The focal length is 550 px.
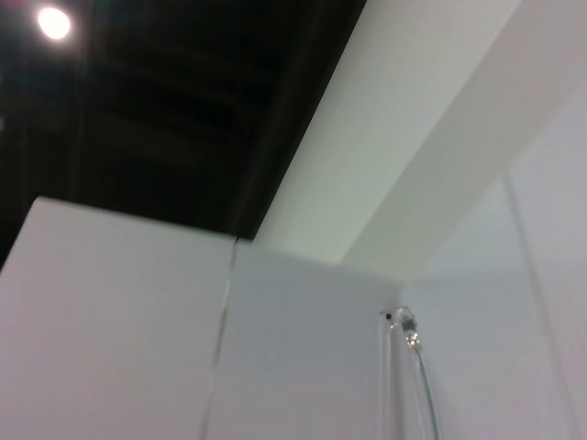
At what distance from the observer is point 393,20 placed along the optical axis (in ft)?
5.828

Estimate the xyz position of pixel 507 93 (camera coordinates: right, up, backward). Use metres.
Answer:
(0.379, 0.233, -1.022)

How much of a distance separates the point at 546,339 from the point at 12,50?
3.615 meters

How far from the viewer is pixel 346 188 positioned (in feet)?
6.041

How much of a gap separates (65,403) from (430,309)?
24.52 inches

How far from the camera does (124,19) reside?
3.208 meters

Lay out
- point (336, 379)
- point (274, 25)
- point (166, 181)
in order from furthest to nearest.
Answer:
point (166, 181) → point (274, 25) → point (336, 379)

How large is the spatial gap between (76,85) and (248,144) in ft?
3.723

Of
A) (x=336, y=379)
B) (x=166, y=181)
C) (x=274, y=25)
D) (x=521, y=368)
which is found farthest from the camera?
(x=166, y=181)

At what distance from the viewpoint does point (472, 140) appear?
43.41 inches

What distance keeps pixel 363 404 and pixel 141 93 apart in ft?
9.947

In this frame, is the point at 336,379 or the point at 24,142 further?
the point at 24,142

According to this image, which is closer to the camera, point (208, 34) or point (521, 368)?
point (521, 368)

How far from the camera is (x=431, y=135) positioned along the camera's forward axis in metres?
1.290

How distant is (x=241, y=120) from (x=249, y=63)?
1.358 feet

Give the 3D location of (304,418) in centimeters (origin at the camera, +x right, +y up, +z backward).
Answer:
(0.9, -32.2, -91.0)

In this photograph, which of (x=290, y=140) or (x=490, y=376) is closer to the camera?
(x=490, y=376)

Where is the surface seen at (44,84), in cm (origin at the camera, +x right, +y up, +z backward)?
(-162.1, 86.9, -356.5)

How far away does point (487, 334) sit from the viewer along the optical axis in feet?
2.726

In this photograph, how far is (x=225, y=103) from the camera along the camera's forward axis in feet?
11.630

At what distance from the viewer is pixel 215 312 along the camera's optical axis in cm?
95.9

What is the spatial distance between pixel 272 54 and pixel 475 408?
2.723m

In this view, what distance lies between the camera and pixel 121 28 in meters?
3.252
